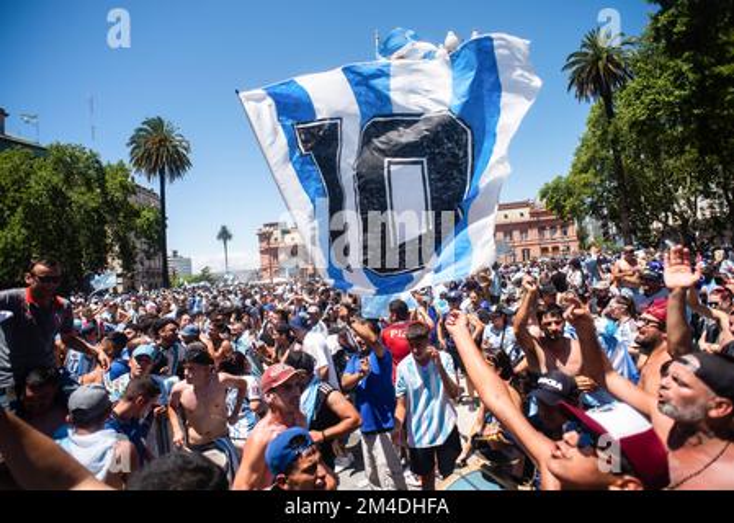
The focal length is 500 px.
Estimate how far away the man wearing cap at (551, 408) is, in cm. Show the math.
Edges: (555, 370), (555, 438)
Real size ≈ 38.3 cm
Apparent size = 438 - 370 = 68 px
Distance = focal length * real size / apparent size = 500 * 38.3 / 68 = 281.6 cm
